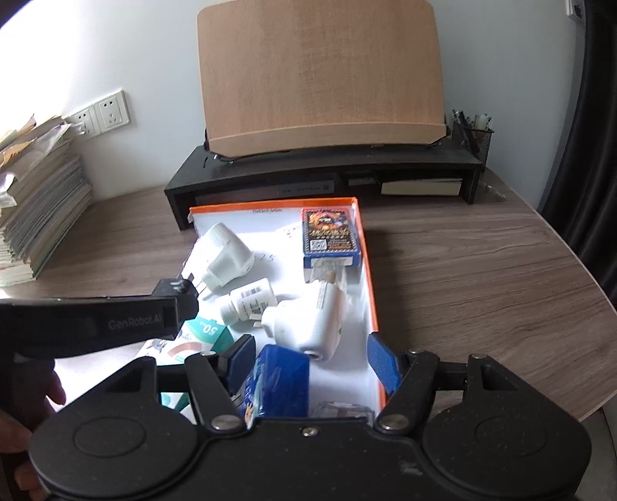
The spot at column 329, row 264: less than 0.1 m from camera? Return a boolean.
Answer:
False
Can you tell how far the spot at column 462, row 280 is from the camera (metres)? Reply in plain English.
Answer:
Estimated at 0.310 m.
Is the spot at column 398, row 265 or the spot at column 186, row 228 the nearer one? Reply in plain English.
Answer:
Closer: the spot at column 398, row 265
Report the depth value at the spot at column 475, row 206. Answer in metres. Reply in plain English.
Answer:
Around 0.422 m.
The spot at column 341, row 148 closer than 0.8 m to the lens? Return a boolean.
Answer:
True
